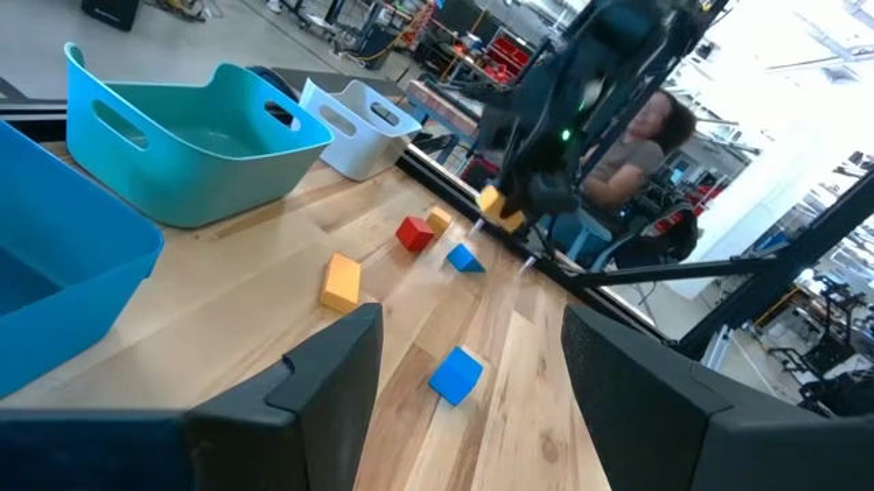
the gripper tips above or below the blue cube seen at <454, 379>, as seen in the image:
above
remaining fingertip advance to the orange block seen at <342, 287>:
0.247 m
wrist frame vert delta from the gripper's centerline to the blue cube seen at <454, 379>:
0.166 m down
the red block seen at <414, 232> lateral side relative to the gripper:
left
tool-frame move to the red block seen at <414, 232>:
0.042 m left, 0.107 m down, 0.410 m forward
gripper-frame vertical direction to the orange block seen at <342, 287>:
down
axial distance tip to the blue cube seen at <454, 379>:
0.204 m
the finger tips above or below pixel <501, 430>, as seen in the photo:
above
